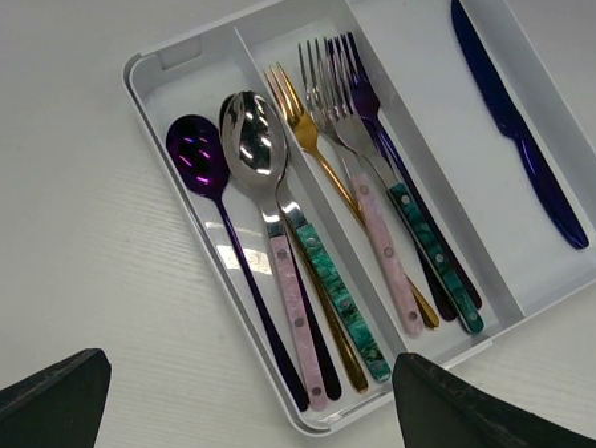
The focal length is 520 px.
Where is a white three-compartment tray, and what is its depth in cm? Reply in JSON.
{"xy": [467, 172], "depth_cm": 37.4}
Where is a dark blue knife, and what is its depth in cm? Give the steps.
Pixel: (511, 125)
Opposite edges: (451, 13), (579, 248)
Span in the image = sqrt((579 - 451)**2 + (248 - 13)**2) = 268 px
Physical span ~ 19.9 cm
Distance = focal length * physical span / span in the image = 520 * 19.9 / 268 = 38.6 cm
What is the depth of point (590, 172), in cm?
35.9
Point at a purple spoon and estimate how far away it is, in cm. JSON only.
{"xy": [193, 142], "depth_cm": 33.8}
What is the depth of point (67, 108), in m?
0.365
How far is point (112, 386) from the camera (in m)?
0.339
